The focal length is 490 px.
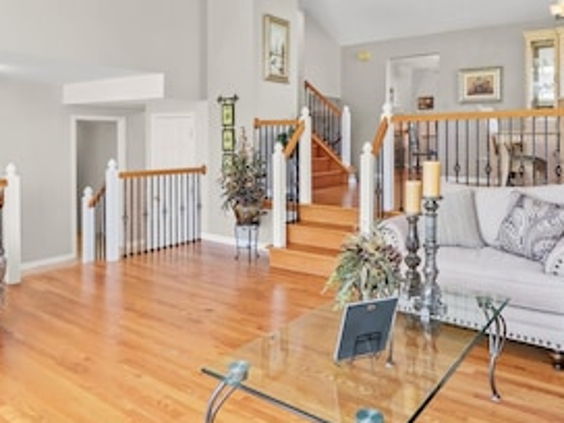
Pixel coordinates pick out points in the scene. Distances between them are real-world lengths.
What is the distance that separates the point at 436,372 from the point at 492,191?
188 centimetres

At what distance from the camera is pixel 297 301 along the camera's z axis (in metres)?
3.90

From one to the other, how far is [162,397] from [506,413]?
5.24 ft

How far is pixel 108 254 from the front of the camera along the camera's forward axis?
16.5 ft

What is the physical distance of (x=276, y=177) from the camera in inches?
185

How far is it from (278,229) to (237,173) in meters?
0.79

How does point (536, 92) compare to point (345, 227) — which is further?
point (536, 92)

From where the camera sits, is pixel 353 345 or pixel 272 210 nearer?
pixel 353 345

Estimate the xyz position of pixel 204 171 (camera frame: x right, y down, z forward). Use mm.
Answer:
(-908, -540, 5906)

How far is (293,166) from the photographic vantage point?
5124mm

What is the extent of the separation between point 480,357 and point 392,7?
5239 millimetres

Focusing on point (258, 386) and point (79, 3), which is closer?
point (258, 386)

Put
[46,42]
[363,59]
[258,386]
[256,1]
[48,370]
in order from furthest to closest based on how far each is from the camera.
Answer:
[363,59]
[256,1]
[46,42]
[48,370]
[258,386]

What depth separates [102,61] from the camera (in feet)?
15.8

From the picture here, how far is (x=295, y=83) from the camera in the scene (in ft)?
19.5

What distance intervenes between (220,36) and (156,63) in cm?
80

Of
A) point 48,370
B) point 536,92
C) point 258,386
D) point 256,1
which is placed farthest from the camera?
point 536,92

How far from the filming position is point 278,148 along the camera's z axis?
469 cm

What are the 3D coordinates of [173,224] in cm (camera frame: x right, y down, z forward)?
(-125, 9, 593)

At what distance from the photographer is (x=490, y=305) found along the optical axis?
7.70 ft

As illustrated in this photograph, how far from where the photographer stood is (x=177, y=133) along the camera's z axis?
21.8 feet

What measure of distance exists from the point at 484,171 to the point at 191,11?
14.1 feet

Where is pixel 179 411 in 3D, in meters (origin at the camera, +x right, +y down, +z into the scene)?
(-0.46, 0.87, 2.47)
